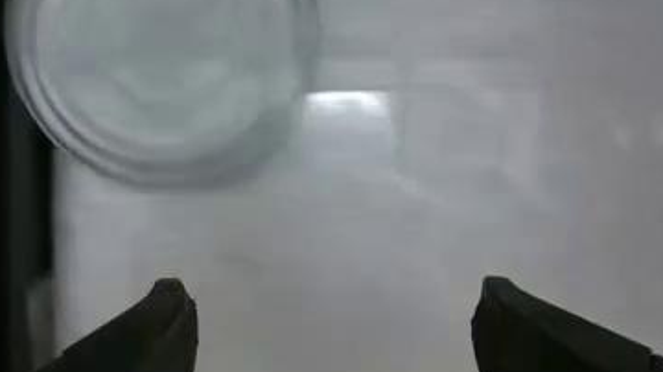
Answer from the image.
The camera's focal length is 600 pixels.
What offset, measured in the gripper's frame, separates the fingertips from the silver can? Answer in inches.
About 1.8 inches left, 1.7 inches up and 4.1 inches forward.

